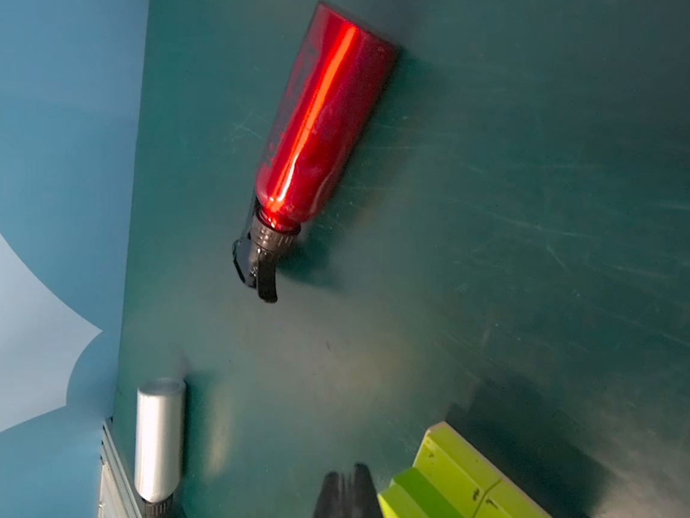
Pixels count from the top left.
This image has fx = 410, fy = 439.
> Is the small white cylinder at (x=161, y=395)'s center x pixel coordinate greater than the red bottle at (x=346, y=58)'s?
No
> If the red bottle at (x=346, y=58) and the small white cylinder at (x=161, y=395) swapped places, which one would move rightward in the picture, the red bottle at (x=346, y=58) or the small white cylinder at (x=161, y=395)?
The small white cylinder
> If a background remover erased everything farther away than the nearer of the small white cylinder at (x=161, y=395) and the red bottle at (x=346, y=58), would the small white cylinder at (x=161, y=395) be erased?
Yes
